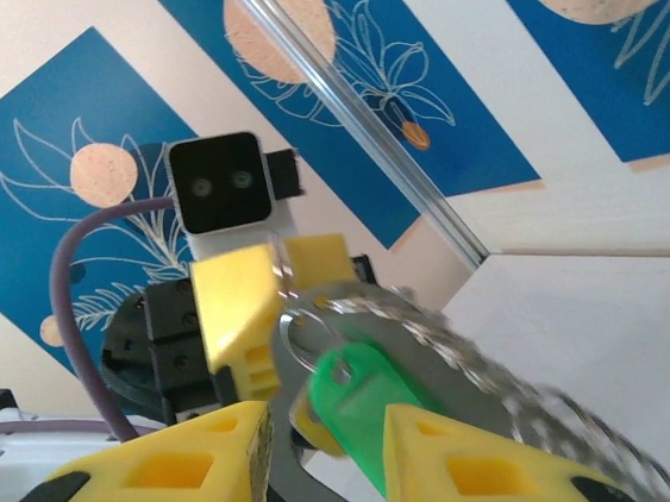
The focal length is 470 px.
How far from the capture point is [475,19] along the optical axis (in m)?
0.527

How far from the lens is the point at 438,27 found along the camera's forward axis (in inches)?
22.65

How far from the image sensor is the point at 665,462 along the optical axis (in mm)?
383

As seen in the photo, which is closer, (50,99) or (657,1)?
(657,1)

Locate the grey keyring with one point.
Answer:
[296,334]

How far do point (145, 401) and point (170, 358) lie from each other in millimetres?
97

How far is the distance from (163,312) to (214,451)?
12.9 centimetres

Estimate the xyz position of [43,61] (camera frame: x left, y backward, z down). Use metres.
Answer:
(0.455, -0.714, -0.297)

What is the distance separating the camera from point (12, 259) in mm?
699

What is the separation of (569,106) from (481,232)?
1.243 ft

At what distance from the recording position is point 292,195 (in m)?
0.216

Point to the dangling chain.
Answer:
(495, 382)

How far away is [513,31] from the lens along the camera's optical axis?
502 millimetres

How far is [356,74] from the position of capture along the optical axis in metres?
0.787

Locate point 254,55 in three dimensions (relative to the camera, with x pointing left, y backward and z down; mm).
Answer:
(141, -813, -341)

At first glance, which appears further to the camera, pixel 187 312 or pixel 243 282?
pixel 187 312

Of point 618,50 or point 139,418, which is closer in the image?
point 139,418

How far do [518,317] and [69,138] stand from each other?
0.735 meters

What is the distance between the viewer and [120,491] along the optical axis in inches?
2.32
